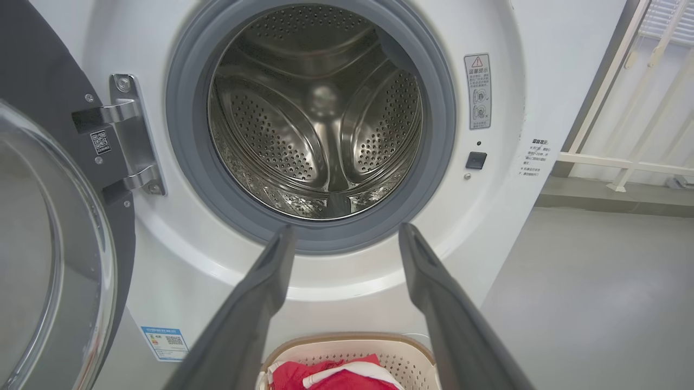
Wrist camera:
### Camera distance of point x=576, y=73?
26.2 cm

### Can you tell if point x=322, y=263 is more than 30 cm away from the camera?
yep

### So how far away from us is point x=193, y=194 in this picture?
33.1 cm

